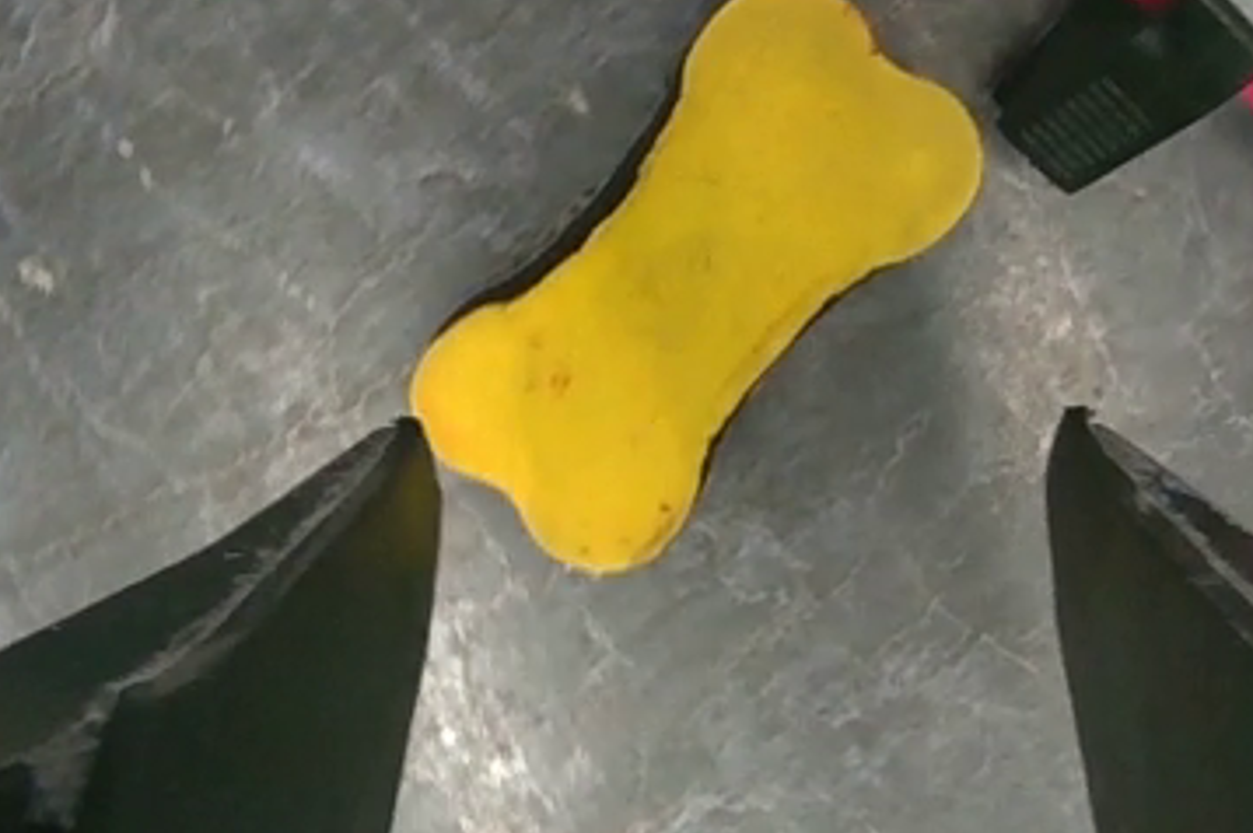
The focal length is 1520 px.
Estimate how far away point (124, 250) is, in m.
0.194
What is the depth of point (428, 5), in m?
0.191
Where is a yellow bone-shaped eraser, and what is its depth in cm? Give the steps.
Position in the image: (813, 159)
Endpoints: (502, 490), (887, 60)
Size in pixels = sqrt((887 - 502)**2 + (490 - 60)**2) = 577 px
Real size ~ 6.8 cm
Distance = focal length * real size / size in pixels = 1520 * 6.8 / 577 = 17.9 cm
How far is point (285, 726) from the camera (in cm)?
10.0
